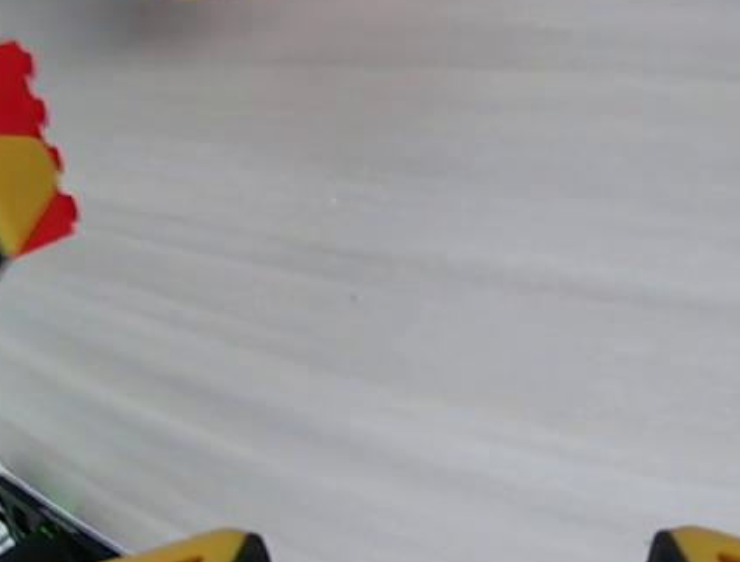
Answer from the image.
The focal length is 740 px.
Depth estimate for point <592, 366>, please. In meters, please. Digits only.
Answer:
0.23
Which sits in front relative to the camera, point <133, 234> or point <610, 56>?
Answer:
point <610, 56>
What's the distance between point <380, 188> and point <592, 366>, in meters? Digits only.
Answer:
0.09
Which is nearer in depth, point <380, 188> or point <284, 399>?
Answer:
point <380, 188>
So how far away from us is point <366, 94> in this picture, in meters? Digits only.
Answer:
0.24
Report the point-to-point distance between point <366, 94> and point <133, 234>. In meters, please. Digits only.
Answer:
0.15
